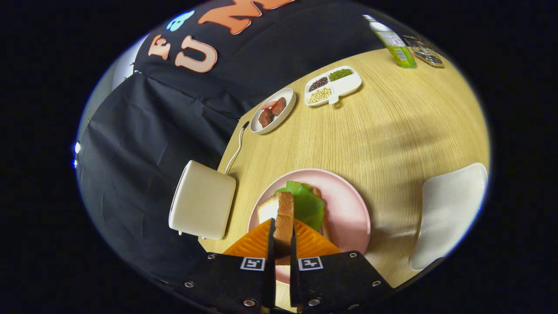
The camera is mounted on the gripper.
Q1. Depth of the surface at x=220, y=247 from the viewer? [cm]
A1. Around 31.9 centimetres.

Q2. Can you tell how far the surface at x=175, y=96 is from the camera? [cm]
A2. Around 76.4 centimetres.

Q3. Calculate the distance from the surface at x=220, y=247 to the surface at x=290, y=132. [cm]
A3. Around 42.0 centimetres.

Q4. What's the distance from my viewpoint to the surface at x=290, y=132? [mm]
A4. Around 344 millimetres.

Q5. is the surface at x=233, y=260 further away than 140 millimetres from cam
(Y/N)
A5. N.

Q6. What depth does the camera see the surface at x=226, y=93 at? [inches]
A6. Around 33.5 inches.

